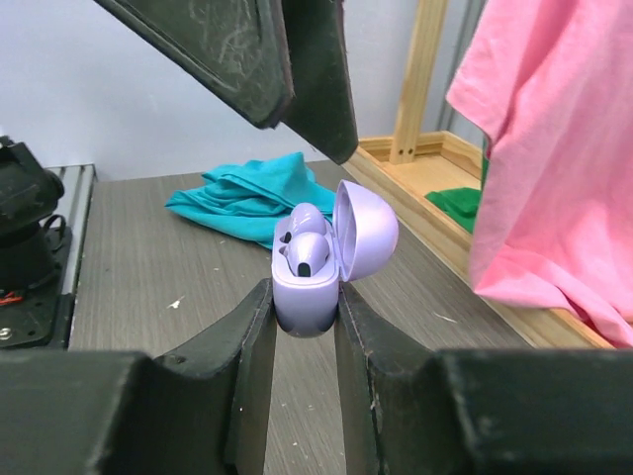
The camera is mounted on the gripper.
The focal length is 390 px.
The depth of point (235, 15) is 100 mm.
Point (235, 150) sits 735 mm from the camera.
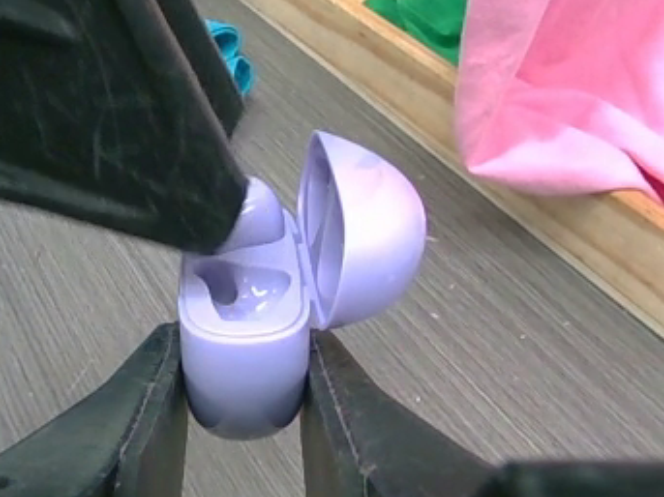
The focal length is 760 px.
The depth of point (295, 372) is 115 mm.
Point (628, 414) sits 347 mm from the camera.
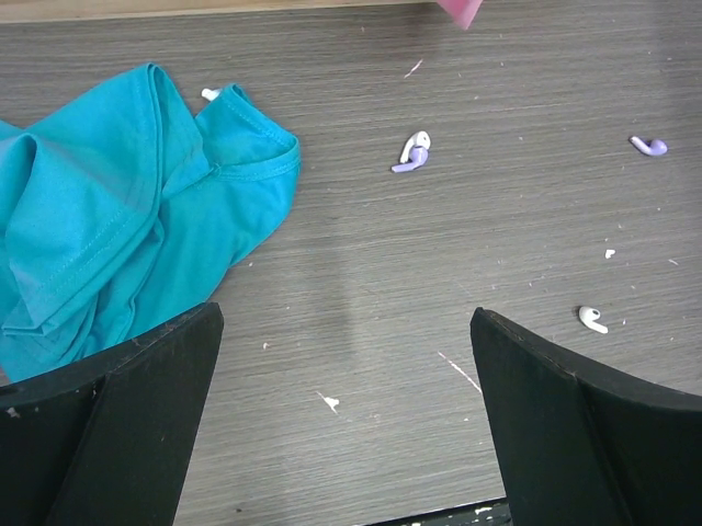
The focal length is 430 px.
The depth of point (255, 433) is 332 mm.
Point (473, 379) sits 358 mm from the camera.
